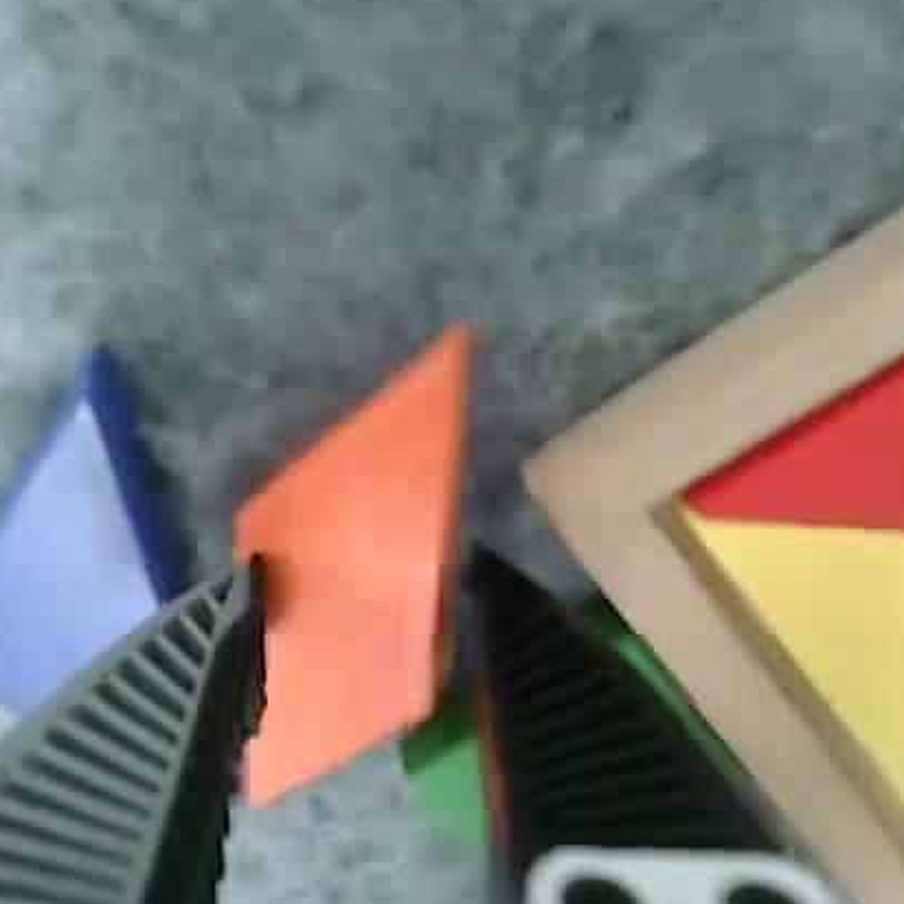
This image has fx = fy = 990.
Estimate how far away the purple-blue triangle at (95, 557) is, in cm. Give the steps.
True span ≈ 2.1 cm
Edge pixels: (2, 500), (164, 600)
Span in pixels = sqrt((164 - 2)^2 + (600 - 500)^2) = 190 px
Distance = focal length * true span / span in pixels = 990 * 2.1 / 190 = 10.9 cm
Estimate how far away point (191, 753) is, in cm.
9.4
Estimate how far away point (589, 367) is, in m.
0.114
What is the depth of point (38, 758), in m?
0.090
